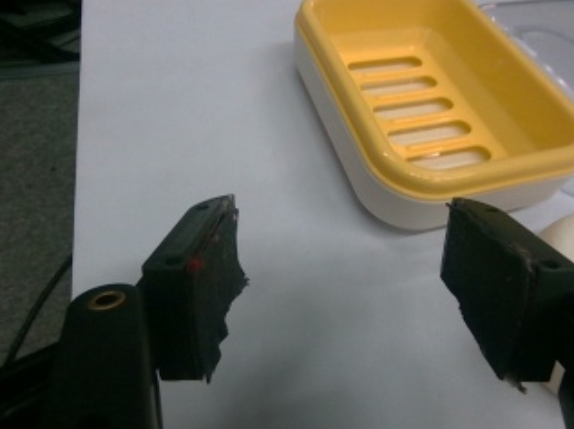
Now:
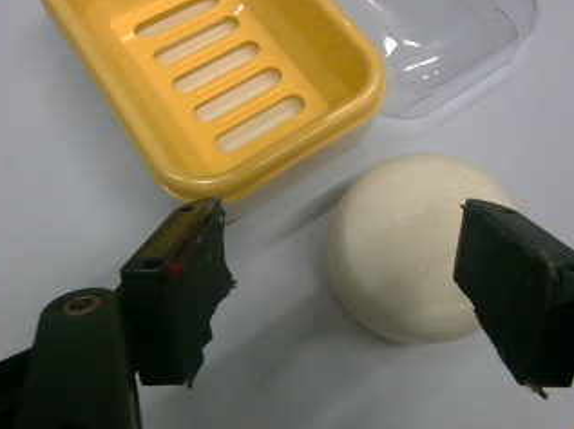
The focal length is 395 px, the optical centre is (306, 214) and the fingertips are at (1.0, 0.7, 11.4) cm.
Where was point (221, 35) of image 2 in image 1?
[418, 88]
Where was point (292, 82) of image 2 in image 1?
[480, 136]
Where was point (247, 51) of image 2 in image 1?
[438, 107]
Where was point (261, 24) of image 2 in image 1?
[457, 88]
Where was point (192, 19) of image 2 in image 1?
[396, 70]
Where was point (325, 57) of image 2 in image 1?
[519, 119]
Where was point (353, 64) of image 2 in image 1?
[556, 125]
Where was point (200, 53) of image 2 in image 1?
[400, 94]
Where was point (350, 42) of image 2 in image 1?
[559, 105]
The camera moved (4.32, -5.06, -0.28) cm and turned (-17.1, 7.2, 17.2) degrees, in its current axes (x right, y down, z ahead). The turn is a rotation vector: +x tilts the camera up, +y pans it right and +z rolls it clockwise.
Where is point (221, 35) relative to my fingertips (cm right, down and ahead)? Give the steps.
In image 1: (418, 88)
Lens distortion: small
With the camera's turn undone = (418, 88) rotated by (17.1, -7.2, -17.2) degrees = (313, -80)
Parallax in y = -80 - 35 = -115 px
Pixels from centre = -80 - 214 = -294 px
Depth = (focal length × move down - pixels from centre × move ahead) / parallax = (395 × (-5.06) - (-294) × (-0.28)) / (-115) = (-1998.7 - 82.32) / (-115) = -2081.02 / (-115) = 18.1 cm
Right of the camera = (x - centre x) × depth / focal length = (221 - 306) × 18.1 / 395 = -3.9 cm
Down from the camera = (y - centre y) × depth / focal length = (35 - 214) × 18.1 / 395 = -8.2 cm
From the fingertips = (right, down, depth) - fingertips = (-3.9, -8.2, 18.1) - (1.0, 0.7, 11.4) = (-4.9, -8.9, 6.7) cm
If I closed now, would that point be between the fingertips? no
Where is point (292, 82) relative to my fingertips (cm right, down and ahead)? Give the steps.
In image 1: (480, 136)
Lens distortion: small
With the camera's turn undone = (480, 136) rotated by (17.1, -7.2, -17.2) degrees = (391, -37)
Parallax in y = -37 - 82 = -119 px
Pixels from centre = -37 - 214 = -251 px
Depth = (focal length × move down - pixels from centre × move ahead) / parallax = (395 × (-5.06) - (-251) × (-0.28)) / (-119) = (-1998.7 - 70.28) / (-119) = -2068.98 / (-119) = 17.4 cm
Right of the camera = (x - centre x) × depth / focal length = (292 - 306) × 17.4 / 395 = -0.6 cm
Down from the camera = (y - centre y) × depth / focal length = (82 - 214) × 17.4 / 395 = -5.8 cm
From the fingertips = (right, down, depth) - fingertips = (-0.6, -5.8, 17.4) - (1.0, 0.7, 11.4) = (-1.6, -6.5, 6.0) cm
If I closed now, would that point be between the fingertips? no
